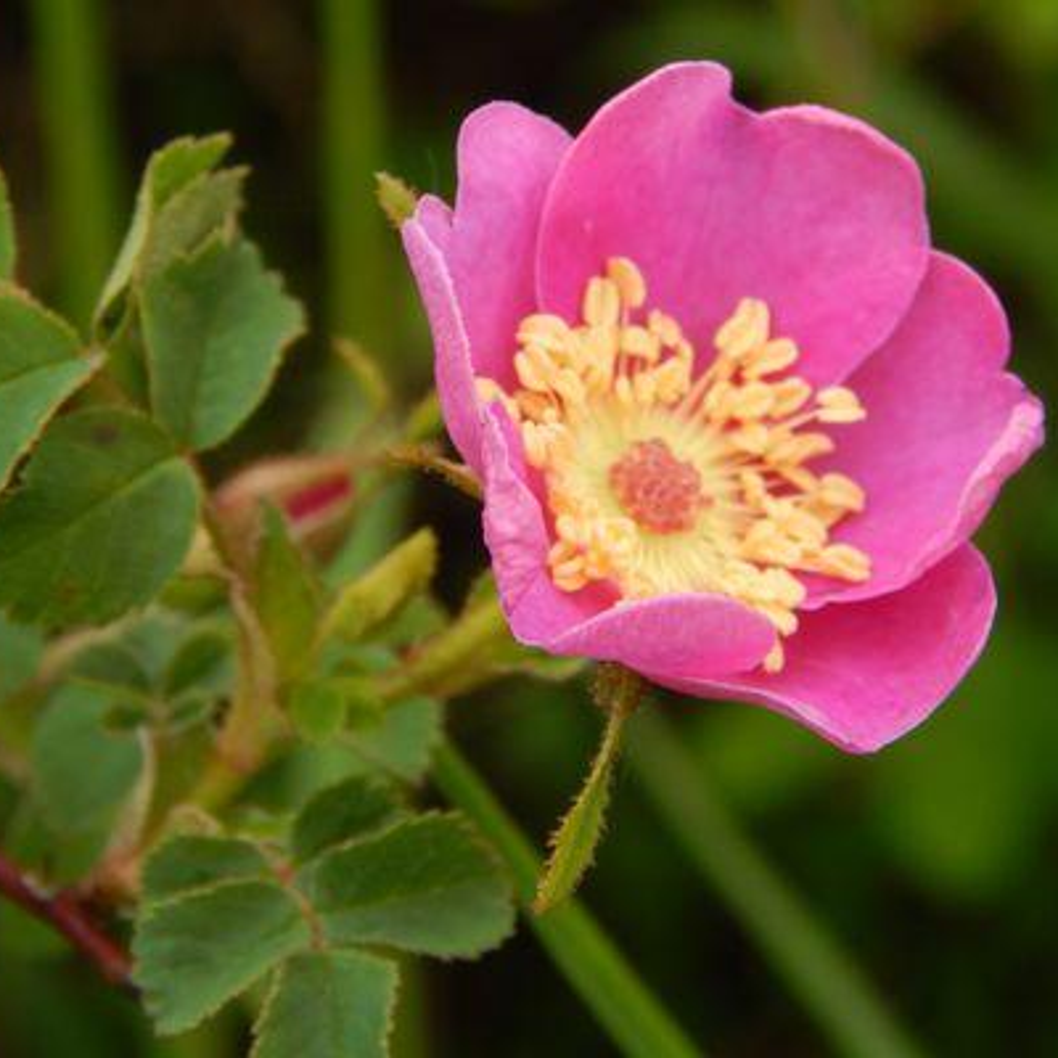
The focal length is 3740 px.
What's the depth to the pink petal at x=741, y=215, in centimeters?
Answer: The pink petal at x=741, y=215 sits about 21.2 cm away.
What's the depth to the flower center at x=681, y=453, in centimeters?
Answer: The flower center at x=681, y=453 sits about 22.0 cm away.
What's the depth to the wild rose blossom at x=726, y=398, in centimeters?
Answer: The wild rose blossom at x=726, y=398 sits about 21.4 cm away.
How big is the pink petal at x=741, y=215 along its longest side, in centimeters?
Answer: Somewhere around 2.1 cm.
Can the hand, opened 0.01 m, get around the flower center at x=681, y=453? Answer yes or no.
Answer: no
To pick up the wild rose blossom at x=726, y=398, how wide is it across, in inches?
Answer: Approximately 1.6 in.
